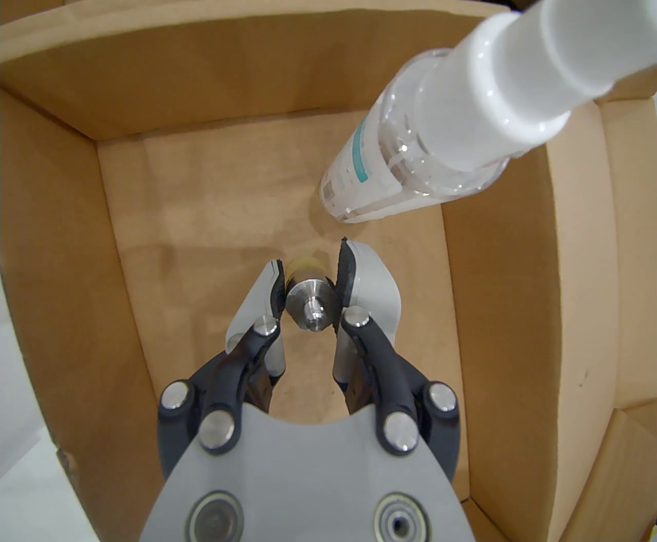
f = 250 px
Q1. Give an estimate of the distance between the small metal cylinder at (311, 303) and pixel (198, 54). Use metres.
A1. 0.109m

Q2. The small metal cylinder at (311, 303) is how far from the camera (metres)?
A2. 0.104m

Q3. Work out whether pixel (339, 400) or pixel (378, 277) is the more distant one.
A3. pixel (339, 400)

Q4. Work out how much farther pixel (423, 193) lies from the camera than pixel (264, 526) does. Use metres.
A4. 0.028m

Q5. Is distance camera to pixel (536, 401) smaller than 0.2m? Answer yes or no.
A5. yes

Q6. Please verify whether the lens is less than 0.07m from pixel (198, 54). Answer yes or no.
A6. no

